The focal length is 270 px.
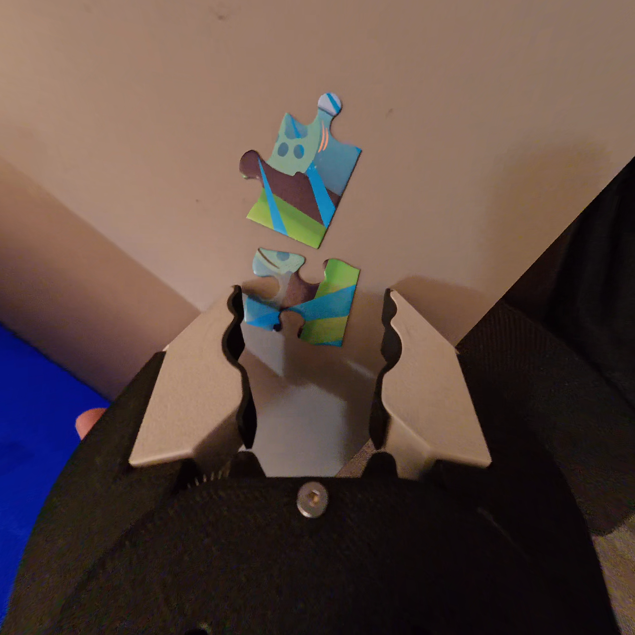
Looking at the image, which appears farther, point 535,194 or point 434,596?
point 535,194

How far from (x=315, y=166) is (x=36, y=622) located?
16.9 cm

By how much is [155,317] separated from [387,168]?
15.6 centimetres

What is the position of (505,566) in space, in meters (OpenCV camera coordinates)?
(0.030, 0.039, 0.042)

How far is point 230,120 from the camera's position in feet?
0.462

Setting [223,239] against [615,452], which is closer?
[223,239]

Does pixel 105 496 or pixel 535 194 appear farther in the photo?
pixel 535 194

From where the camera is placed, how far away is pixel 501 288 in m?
0.153

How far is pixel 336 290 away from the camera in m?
0.153

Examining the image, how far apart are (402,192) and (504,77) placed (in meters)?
0.075

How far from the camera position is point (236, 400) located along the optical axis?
0.241 ft

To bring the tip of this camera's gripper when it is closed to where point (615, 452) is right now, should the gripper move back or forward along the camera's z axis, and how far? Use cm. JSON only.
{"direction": "forward", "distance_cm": 4.9}

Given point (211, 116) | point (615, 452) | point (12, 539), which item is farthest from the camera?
point (615, 452)

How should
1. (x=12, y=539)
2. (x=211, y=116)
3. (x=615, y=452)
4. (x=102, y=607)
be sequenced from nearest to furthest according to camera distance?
(x=102, y=607), (x=12, y=539), (x=211, y=116), (x=615, y=452)

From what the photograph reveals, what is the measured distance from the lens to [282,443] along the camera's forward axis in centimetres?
16.6

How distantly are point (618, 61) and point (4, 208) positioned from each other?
334mm

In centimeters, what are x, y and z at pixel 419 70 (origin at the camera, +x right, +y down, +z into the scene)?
(5.2, -12.7, 13.7)

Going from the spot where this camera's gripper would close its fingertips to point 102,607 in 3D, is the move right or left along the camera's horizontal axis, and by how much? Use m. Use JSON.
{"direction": "left", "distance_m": 0.031}

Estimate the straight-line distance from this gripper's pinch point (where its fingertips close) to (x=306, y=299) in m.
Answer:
0.008

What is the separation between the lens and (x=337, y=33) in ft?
0.443

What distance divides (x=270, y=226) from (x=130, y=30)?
0.118 meters

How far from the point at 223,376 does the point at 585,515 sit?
30.8cm

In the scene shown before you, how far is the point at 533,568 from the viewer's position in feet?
0.146

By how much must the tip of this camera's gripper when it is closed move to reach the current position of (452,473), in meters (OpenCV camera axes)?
(0.029, 0.048, -0.094)

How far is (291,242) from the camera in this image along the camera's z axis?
0.491 ft

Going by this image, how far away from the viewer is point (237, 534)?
0.149 feet

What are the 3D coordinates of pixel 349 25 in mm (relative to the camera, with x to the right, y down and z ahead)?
(16, -148, 134)
